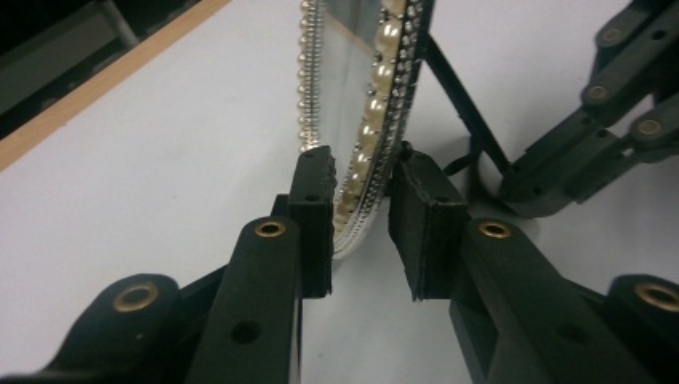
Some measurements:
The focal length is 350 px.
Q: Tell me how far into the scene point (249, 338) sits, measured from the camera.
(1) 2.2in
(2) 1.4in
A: (1) 2.2in
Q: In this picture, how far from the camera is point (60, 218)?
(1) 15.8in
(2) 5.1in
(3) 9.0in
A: (3) 9.0in
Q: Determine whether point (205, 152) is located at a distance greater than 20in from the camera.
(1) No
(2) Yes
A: (1) No
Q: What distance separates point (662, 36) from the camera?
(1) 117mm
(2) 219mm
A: (1) 117mm
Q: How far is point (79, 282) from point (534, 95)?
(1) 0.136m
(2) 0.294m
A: (2) 0.294m
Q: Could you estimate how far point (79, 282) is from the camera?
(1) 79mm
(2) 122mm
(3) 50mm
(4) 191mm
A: (4) 191mm
